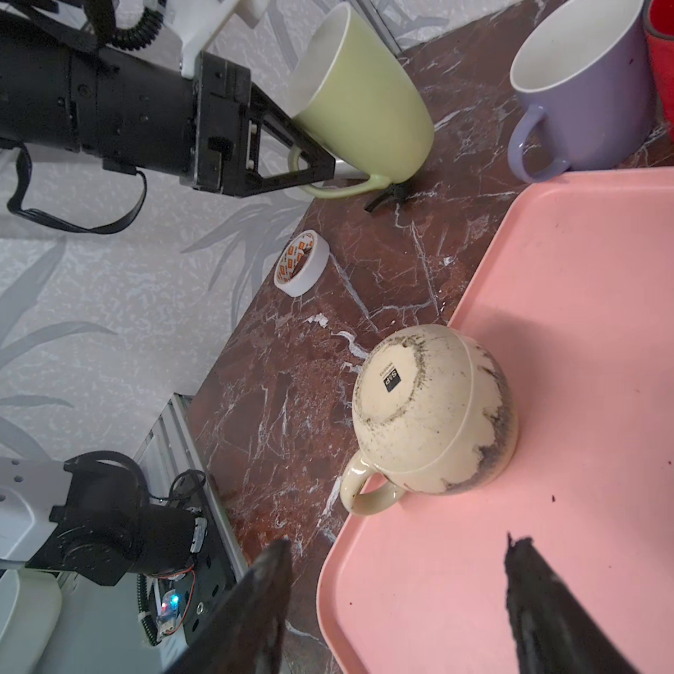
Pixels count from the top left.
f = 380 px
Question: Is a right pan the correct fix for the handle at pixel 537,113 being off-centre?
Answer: yes

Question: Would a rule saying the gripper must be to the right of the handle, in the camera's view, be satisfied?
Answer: no

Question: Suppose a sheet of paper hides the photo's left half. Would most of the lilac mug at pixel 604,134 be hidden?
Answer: no

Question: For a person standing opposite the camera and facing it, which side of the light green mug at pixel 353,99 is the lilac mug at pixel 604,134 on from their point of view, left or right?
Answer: left

